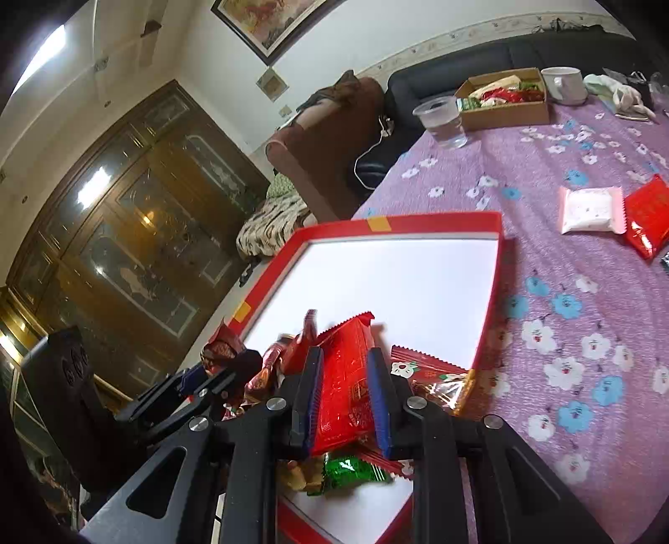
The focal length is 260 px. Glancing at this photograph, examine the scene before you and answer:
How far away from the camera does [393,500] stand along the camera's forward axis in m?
0.107

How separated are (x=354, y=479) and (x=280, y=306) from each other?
0.696ft

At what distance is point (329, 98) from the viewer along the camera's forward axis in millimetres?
1141

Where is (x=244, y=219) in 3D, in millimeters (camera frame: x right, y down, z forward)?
(-1167, -837, 2875)

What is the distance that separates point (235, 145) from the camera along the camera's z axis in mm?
2650

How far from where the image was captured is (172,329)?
2.397 meters

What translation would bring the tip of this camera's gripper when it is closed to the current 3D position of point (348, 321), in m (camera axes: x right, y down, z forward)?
(0.005, -0.012, 0.063)

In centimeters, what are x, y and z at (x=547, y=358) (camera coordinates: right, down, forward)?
(12.1, 4.1, 11.1)

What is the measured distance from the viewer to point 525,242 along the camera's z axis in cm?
16.5

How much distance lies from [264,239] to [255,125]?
1.489 m

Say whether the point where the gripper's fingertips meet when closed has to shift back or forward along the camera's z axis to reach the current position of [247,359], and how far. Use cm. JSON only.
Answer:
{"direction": "forward", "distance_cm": 2.7}

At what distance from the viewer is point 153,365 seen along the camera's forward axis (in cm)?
222.9

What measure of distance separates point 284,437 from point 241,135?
11.106 ft

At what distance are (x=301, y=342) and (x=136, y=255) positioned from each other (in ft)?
9.432

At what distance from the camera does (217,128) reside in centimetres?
244.9

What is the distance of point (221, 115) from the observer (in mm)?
2370

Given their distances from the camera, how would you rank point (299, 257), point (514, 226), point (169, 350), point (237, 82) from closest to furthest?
point (514, 226)
point (299, 257)
point (237, 82)
point (169, 350)

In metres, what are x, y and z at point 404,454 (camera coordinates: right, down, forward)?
(0.019, 0.050, 0.065)

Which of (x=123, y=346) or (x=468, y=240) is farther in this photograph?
(x=123, y=346)

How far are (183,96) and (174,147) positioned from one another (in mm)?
749

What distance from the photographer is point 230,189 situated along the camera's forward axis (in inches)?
106.80

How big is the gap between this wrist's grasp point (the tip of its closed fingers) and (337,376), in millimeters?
29

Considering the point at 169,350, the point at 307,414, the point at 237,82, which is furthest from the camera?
the point at 169,350

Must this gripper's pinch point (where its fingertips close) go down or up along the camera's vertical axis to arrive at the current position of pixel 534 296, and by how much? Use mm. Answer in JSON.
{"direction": "up", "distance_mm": 31}

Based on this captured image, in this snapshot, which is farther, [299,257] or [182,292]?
[182,292]

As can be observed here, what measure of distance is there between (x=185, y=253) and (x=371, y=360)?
293.8cm

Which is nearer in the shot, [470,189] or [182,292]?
[470,189]
